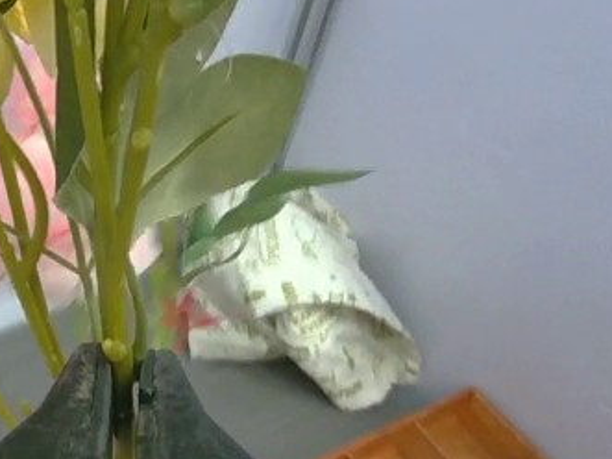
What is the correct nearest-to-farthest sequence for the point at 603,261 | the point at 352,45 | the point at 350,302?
the point at 603,261 < the point at 350,302 < the point at 352,45

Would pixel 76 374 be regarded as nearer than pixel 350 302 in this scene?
Yes

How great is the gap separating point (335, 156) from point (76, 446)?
0.802 metres

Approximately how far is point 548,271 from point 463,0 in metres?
0.242

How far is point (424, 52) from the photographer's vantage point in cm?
77.3

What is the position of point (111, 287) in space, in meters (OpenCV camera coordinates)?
(-0.032, 0.009, 0.127)

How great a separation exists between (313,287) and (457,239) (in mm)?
145

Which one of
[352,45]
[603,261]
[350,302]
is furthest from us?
[352,45]

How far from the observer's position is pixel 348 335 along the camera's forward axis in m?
0.805

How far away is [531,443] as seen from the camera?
2.614 ft

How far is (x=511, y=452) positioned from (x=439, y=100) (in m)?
0.336

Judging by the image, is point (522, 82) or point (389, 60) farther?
point (389, 60)

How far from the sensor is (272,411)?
0.785 metres

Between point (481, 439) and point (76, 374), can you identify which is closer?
point (76, 374)

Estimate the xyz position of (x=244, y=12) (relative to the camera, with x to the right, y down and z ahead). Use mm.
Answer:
(-60, -204, 766)

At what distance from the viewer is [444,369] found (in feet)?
2.788

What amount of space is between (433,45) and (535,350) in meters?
0.289

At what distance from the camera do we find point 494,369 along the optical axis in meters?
0.806

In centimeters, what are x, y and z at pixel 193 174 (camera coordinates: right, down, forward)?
(-1.9, -0.9, 13.5)

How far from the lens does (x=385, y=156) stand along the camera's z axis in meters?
0.835

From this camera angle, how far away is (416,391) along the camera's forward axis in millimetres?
871

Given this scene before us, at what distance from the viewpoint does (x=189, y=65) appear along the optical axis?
12.9 centimetres

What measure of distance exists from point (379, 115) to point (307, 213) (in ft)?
0.389
